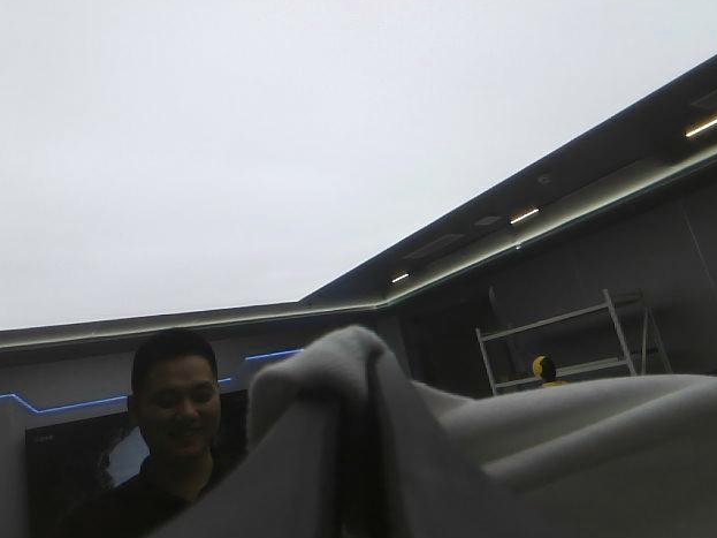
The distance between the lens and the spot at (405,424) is 0.087 m.
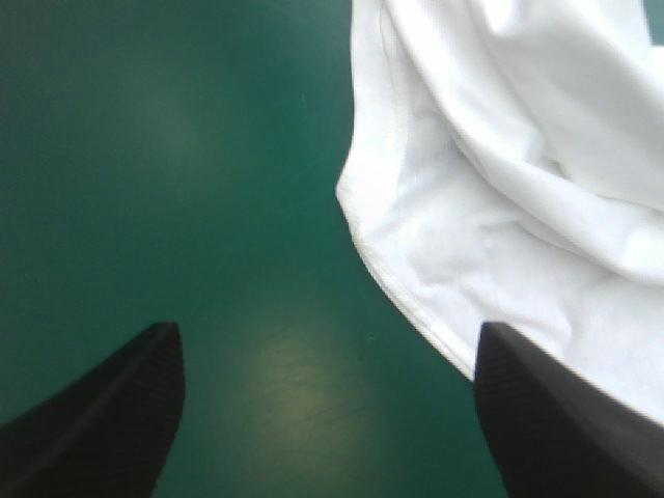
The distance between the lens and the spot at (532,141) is 0.231 m.
